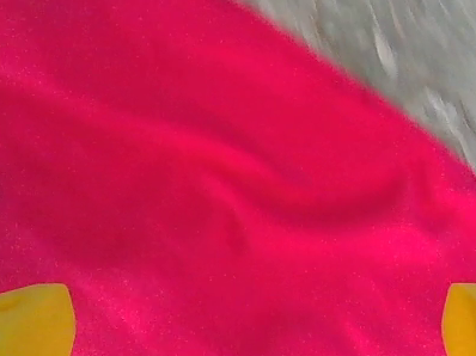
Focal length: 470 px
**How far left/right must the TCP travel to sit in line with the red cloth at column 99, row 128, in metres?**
Left by 0.066 metres.

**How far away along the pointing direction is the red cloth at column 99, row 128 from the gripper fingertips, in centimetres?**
10.8 centimetres.

